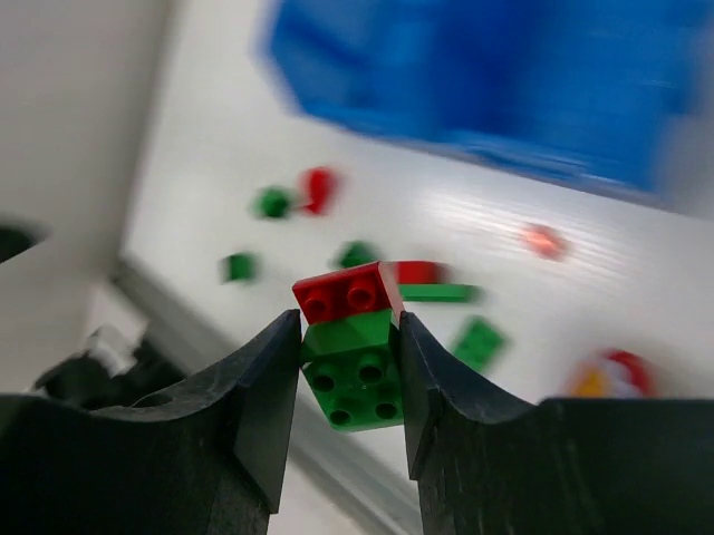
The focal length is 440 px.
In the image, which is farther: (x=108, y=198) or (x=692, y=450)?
(x=108, y=198)

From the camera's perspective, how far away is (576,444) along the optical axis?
31 millimetres

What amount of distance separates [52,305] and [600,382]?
0.829 m

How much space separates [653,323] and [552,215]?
0.096m

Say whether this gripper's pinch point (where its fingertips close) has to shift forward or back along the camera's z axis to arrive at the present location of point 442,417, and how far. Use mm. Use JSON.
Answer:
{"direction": "back", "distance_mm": 86}

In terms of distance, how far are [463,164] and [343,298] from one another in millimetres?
251

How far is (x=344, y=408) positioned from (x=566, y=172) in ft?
0.691

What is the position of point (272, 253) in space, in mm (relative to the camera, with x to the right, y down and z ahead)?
(-106, -12, 495)

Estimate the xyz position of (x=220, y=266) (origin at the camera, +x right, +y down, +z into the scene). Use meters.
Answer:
(-0.185, 0.003, 0.554)

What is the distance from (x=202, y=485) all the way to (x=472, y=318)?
0.307 meters

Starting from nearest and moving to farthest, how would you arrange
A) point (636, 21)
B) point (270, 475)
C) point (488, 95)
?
point (270, 475) → point (636, 21) → point (488, 95)

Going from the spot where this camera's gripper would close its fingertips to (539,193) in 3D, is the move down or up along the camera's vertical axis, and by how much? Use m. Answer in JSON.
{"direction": "up", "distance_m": 0.072}

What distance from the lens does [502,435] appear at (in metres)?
0.042

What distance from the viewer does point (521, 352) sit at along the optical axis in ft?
1.062

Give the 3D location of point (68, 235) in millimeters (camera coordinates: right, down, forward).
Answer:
(-496, -48, 721)

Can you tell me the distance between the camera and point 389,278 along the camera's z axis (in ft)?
0.504

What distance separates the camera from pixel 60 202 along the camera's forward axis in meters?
0.697

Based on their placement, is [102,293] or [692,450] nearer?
[692,450]

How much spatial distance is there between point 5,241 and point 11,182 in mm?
454

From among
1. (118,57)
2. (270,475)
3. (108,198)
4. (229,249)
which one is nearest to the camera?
(270,475)

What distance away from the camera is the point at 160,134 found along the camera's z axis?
66.7 centimetres

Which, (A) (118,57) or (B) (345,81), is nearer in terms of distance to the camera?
(B) (345,81)

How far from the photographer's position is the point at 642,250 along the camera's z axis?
281 mm

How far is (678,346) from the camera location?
0.266m

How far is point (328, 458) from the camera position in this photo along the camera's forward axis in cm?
43.6

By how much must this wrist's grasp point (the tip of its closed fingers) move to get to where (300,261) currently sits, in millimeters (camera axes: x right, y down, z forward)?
(-65, -22, 319)

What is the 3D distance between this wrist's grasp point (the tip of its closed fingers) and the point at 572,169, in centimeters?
18.7
